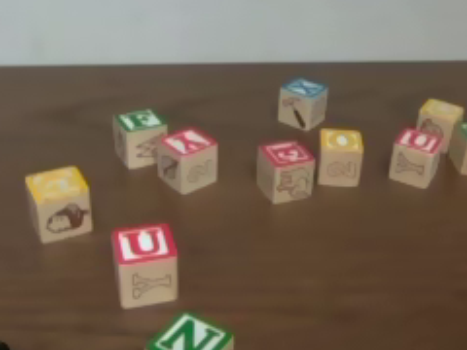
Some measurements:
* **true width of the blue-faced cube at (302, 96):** 3.9 centimeters
